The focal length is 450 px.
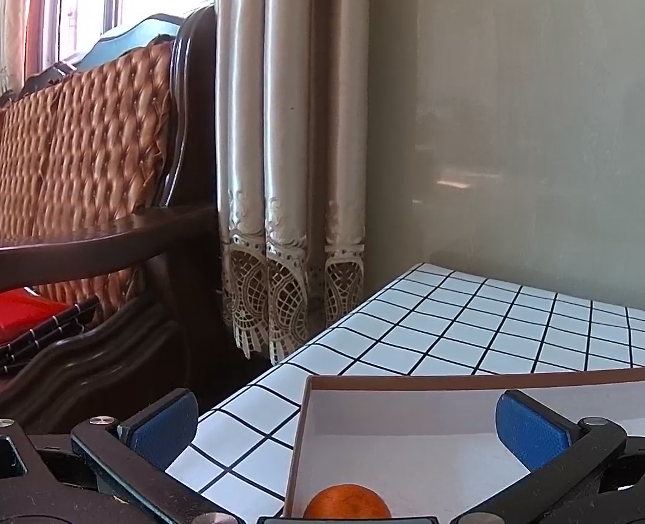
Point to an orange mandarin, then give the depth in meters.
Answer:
(347, 502), 0.185 meters

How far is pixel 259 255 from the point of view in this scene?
0.622 meters

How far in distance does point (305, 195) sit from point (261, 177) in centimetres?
6.4

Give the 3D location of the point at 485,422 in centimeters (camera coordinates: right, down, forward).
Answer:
(10.8, 10.7, 27.6)

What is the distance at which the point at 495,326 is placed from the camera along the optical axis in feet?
1.453

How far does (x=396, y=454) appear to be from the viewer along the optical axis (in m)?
0.265

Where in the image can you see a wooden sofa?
(44, 228)

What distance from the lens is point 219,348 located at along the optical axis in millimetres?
726

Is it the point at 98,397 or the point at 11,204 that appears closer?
the point at 98,397

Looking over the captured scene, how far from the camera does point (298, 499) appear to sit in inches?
7.74

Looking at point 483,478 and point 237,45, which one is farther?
point 237,45

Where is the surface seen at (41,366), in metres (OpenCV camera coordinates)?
(-0.393, 0.139, 0.533)

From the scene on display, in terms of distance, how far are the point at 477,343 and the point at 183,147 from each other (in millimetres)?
512

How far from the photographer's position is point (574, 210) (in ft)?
1.708

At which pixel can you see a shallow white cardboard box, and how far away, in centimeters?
(471,398), 27.3 centimeters

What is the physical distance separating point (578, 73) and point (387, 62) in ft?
0.887

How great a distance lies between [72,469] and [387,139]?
0.624m

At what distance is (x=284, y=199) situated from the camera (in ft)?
1.908

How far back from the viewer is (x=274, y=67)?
536 millimetres

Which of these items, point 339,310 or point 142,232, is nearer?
point 142,232
